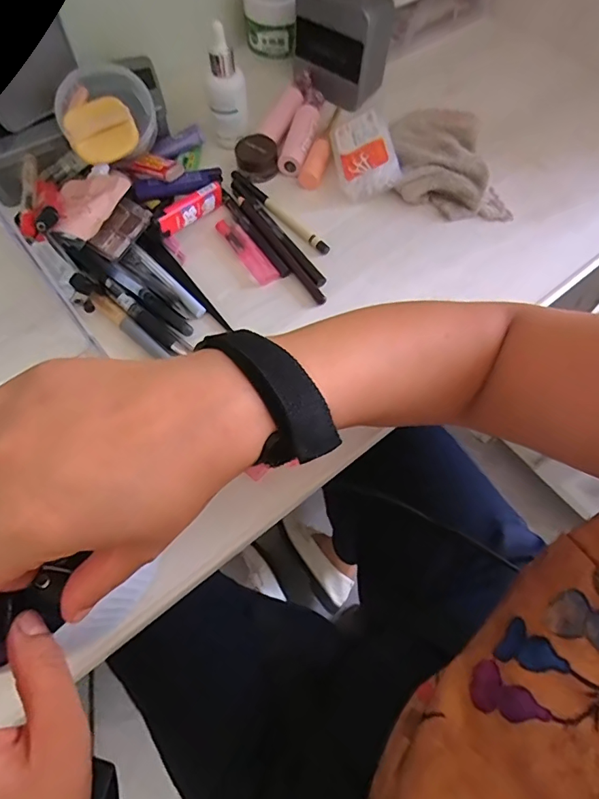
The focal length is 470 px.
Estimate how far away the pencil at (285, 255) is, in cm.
40.5
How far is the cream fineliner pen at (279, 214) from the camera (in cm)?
42.6
